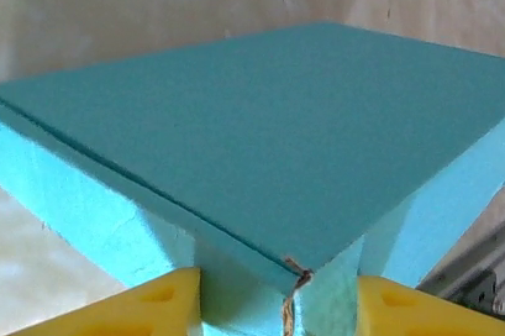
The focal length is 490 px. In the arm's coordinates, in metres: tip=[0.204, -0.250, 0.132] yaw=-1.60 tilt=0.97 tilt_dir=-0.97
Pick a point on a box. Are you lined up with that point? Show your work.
Box: at (258, 130)
Where the gripper would land, going straight down: (278, 298)
Gap right in the image ≈ 0.025 m (as if seen from straight overhead; perspective puts the point's pixel left of the landing spot)
Gap up in the image ≈ 0.034 m
Image right, in the arm's axes = (cos(yaw), sin(yaw)) = (cos(-1.60), sin(-1.60)) = (-0.029, -1.000)
Image up, in the arm's axes = (-sin(yaw), cos(yaw)) = (1.000, -0.029)
Move = gap right × image right + gap up × image up = 0.025 × (-0.029, -1.000) + 0.034 × (1.000, -0.029) = (0.033, -0.026) m
Target = tip + move = (0.204, -0.250) + (0.033, -0.026) = (0.237, -0.276) m
Distance to move = √(0.033² + (-0.026)²) = 0.042 m
Lined up (within 0.02 m)? 0.042 ≥ 0.02, so no
